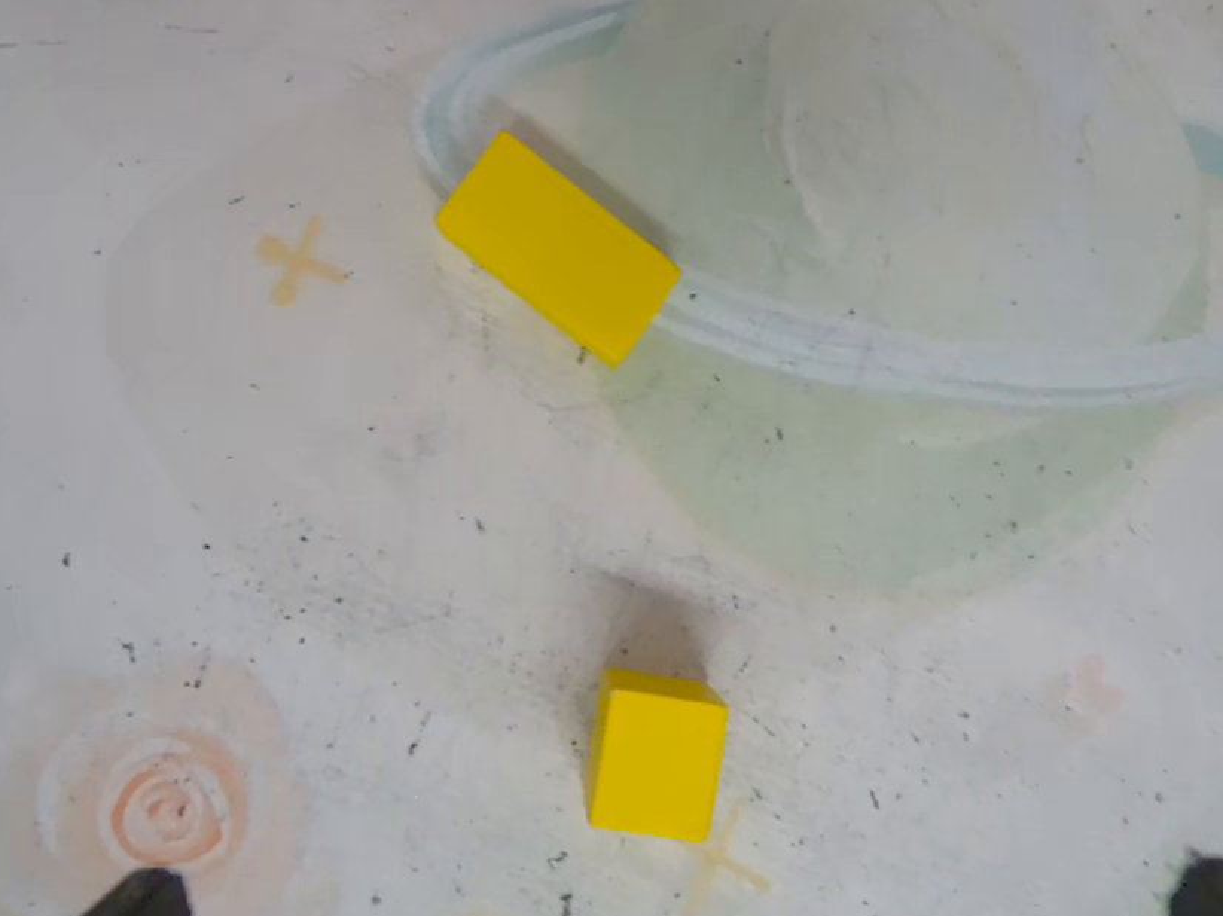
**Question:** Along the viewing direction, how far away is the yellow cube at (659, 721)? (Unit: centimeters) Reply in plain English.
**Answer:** The range from the camera to the yellow cube at (659, 721) is 24.2 cm.

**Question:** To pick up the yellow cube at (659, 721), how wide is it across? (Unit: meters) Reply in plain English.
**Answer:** The yellow cube at (659, 721) is approximately 0.032 m in width.

